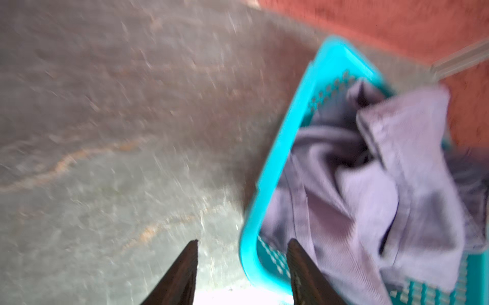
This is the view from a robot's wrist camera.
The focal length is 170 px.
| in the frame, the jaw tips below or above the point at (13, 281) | above |
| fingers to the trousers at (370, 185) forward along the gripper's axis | 10.0 centimeters |
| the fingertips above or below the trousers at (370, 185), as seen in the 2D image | below |
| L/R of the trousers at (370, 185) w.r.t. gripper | right |
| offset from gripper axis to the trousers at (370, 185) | 15.0 centimeters right, 3.6 centimeters down |
